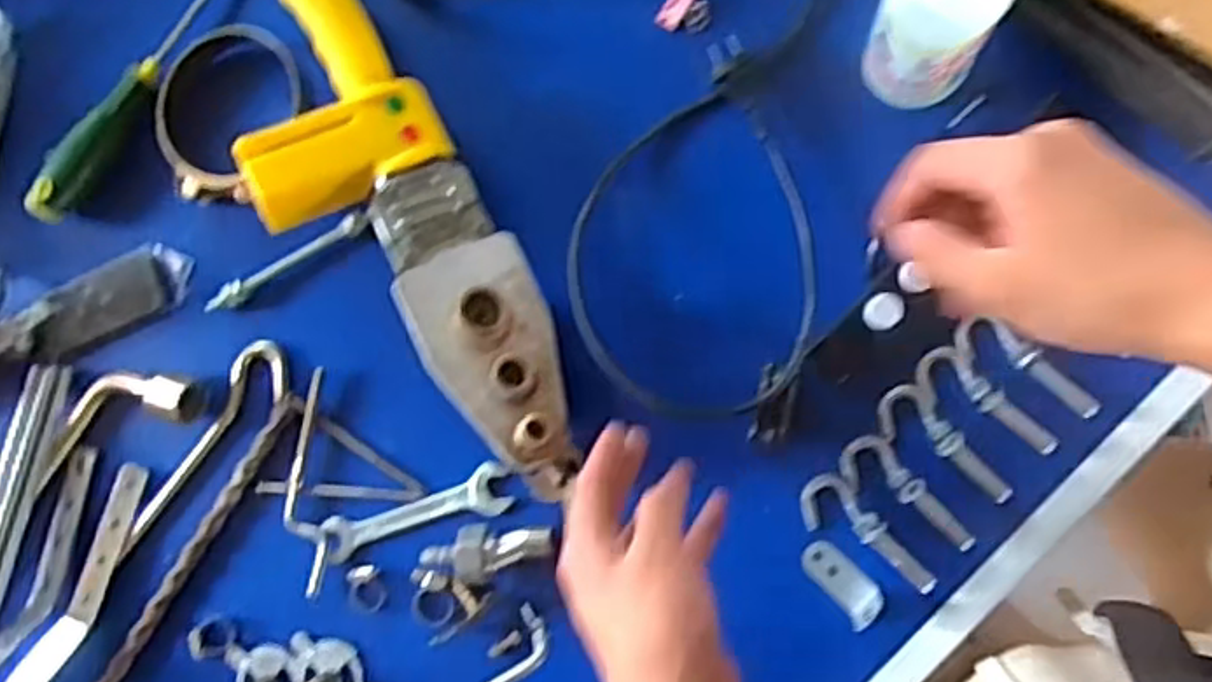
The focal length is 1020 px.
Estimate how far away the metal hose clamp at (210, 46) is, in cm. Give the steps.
Edges: (235, 23), (235, 201)
Actual size across the line of sight ≈ 11.5 cm
Size in pixels = 201 − 23 = 178 px
Distance from the camera = focal length × actual size ÷ size in pixels = 1020 × 11.5 ÷ 178 = 65.9 cm
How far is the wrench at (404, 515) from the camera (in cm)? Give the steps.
Edges: (324, 538), (510, 472)
Actual size across the line of sight ≈ 12.2 cm
Size in pixels = √((510 − 324)² + (538 − 472)²) = 197 px
Distance from the camera = focal length × actual size ÷ size in pixels = 1020 × 12.2 ÷ 197 = 63.2 cm
